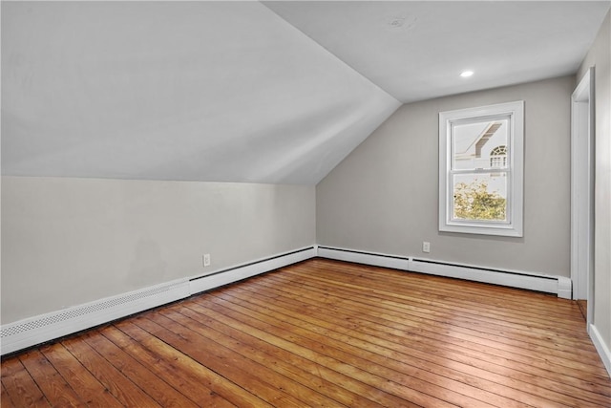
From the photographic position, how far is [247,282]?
3.82 metres

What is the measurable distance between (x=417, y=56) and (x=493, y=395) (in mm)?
2473

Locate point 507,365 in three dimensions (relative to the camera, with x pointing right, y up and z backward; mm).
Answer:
(1257, -1004, -1997)

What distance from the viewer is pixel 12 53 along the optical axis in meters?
1.50

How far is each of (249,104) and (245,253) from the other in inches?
77.8

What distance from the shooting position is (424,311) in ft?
9.50

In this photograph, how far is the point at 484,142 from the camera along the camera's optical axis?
3740mm

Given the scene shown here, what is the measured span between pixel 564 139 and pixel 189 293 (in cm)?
409

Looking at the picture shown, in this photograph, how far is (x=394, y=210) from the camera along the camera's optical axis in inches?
171

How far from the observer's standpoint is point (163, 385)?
5.97ft

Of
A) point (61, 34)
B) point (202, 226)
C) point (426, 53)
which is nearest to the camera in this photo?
point (61, 34)

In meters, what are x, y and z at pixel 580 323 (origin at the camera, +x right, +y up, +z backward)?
(2.21, -0.96, -2.58)

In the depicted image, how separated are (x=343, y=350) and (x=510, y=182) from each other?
8.87 ft

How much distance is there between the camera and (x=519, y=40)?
2.42 meters

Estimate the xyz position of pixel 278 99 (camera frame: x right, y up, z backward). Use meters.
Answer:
(-0.24, 0.90, -2.79)

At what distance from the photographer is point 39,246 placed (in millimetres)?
2301

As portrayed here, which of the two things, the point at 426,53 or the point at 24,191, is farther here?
the point at 426,53

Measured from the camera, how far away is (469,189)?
386 cm

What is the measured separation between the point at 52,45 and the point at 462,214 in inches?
158

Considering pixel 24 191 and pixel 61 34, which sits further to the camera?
pixel 24 191

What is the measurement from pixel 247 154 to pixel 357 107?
135 centimetres

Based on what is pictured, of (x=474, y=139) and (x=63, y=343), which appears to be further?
(x=474, y=139)

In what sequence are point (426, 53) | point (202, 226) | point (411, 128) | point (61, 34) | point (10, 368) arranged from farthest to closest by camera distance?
point (411, 128) > point (202, 226) > point (426, 53) > point (10, 368) > point (61, 34)
